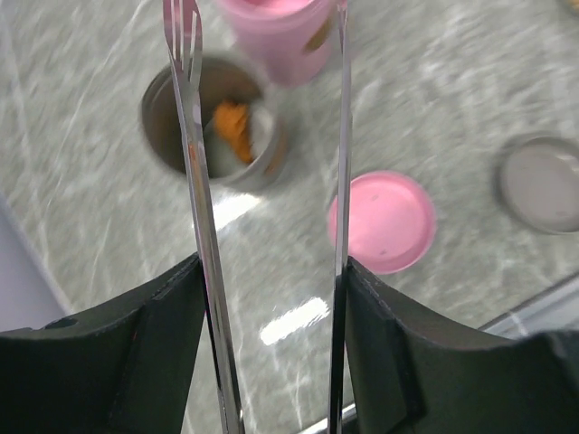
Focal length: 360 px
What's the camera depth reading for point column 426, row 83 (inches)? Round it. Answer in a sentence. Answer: Point column 426, row 83 sits 16 inches from the camera.
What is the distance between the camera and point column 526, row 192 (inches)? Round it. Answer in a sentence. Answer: The range from the camera to point column 526, row 192 is 16 inches.
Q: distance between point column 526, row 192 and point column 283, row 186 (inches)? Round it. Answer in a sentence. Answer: The distance of point column 526, row 192 from point column 283, row 186 is about 11 inches.
